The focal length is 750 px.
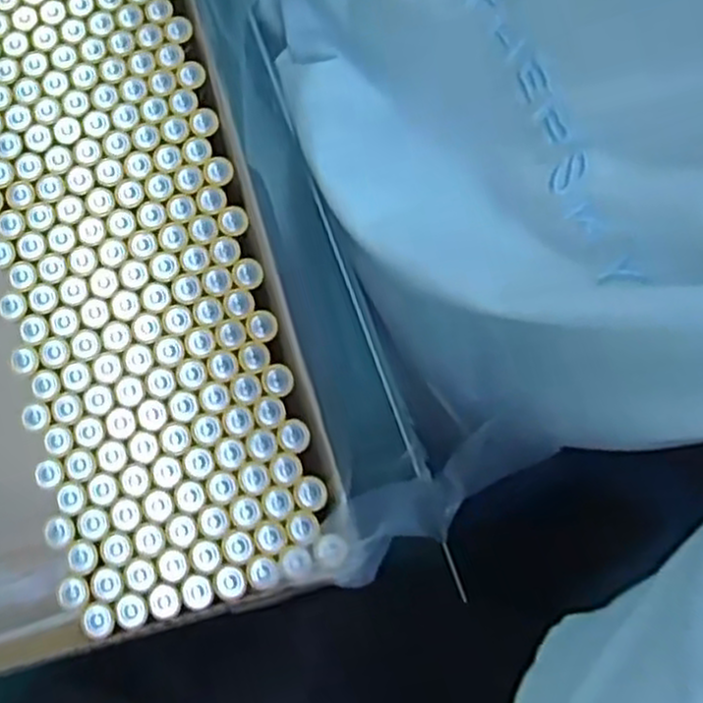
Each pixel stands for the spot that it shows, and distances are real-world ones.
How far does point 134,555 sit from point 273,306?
121 mm

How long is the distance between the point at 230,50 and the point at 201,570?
0.766 ft

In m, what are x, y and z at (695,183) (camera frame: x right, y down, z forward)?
(0.091, -0.049, 0.231)

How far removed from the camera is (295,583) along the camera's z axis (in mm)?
336

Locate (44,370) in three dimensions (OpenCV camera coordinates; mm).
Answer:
(-136, 9, 316)

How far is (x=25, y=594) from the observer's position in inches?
13.83

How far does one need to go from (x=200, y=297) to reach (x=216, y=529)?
3.86 inches

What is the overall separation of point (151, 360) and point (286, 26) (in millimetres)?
230

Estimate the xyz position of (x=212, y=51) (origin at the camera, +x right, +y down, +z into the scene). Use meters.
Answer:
(-0.066, -0.142, 0.335)

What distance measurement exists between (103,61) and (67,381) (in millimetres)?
151

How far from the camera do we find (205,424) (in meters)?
0.331

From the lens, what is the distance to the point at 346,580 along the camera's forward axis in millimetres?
333

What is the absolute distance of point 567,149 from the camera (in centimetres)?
27.3

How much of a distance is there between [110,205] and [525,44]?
0.597ft

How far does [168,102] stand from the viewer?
1.087ft

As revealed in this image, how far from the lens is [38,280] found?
31.5 centimetres

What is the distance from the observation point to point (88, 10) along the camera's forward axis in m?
0.324

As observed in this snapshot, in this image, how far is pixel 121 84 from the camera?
0.327 meters
